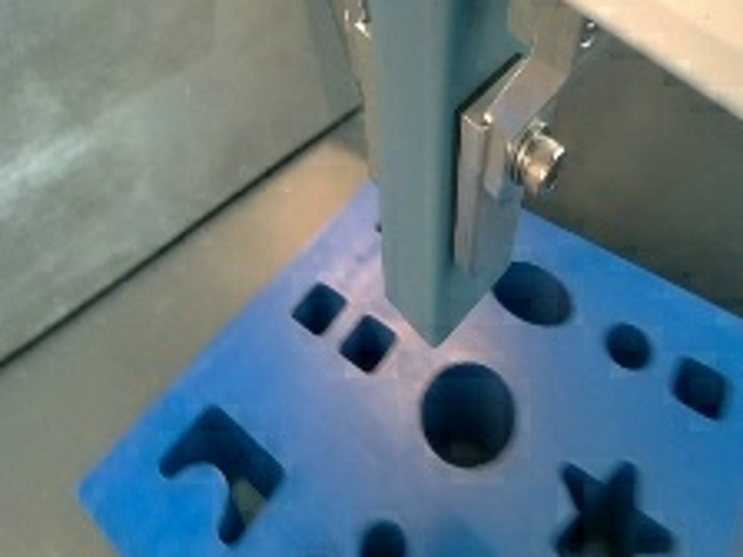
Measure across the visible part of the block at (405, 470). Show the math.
Physical size ≈ 25.0 cm
Edges: (142, 417), (737, 539)
Size in pixels = √((737 − 142)² + (539 − 417)²) = 607 px
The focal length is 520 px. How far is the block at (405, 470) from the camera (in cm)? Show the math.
Depth = focal length × physical size / size in pixels = 520 × 25.0 / 607 = 21.4 cm
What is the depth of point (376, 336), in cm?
26.5
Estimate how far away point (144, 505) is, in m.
0.209
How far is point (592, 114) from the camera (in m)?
0.326
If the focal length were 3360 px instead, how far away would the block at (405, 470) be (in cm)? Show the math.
Depth = focal length × physical size / size in pixels = 3360 × 25.0 / 607 = 138.4 cm
